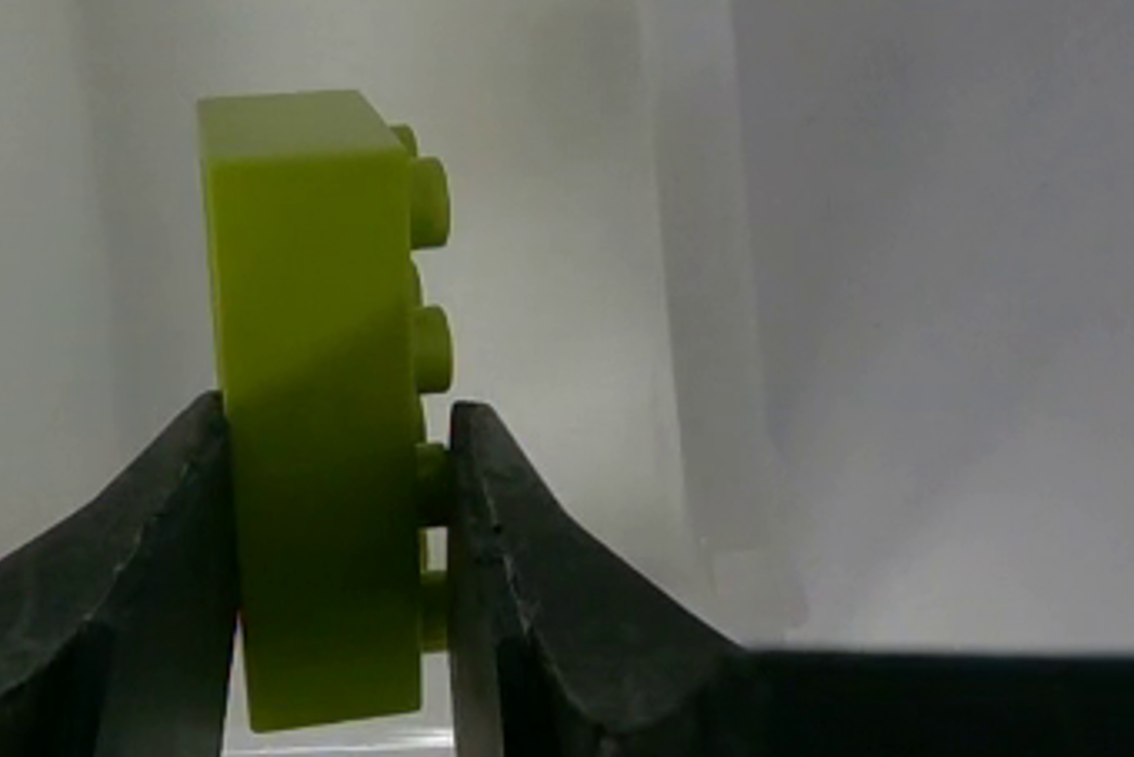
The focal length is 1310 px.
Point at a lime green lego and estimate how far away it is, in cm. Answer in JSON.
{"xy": [325, 195], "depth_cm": 12.8}
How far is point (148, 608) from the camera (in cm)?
9.0
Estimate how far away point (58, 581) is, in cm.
9.2
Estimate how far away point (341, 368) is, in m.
0.132
